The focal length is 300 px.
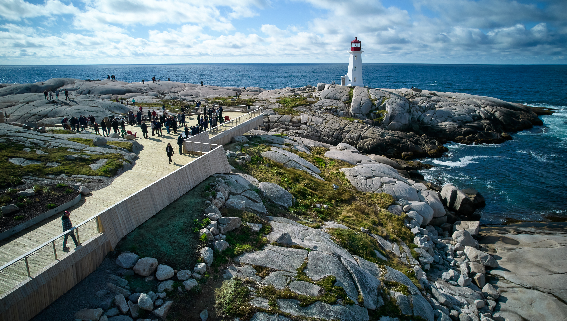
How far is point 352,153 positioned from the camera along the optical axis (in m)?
35.1

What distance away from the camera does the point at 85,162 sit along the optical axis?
19406mm

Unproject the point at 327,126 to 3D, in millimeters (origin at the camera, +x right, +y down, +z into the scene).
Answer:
(6579, -4968, 44875)

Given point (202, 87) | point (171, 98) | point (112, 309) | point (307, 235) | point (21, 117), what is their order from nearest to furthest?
point (112, 309)
point (307, 235)
point (21, 117)
point (171, 98)
point (202, 87)

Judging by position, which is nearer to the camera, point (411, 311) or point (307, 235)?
point (411, 311)

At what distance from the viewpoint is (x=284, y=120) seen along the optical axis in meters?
45.8

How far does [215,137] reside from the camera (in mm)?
27141

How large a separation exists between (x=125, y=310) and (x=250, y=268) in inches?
189

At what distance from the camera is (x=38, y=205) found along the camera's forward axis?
1391cm

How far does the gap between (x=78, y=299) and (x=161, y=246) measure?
3368 mm

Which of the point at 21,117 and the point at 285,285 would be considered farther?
the point at 21,117

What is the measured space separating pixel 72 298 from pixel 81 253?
150 cm

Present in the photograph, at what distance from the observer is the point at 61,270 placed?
33.8 ft

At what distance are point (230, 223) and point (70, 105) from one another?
131ft

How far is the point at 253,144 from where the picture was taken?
31.1 metres

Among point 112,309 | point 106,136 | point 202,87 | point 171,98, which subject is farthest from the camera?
point 202,87

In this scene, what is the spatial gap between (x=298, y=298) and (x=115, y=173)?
13.7m

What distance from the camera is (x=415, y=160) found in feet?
138

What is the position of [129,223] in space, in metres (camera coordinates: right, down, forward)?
(-6.97, 2.86, 13.72)

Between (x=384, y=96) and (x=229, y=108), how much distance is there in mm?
27191

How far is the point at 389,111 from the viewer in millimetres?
49562

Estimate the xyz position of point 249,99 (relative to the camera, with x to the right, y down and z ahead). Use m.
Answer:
(-6.64, -11.77, 58.31)
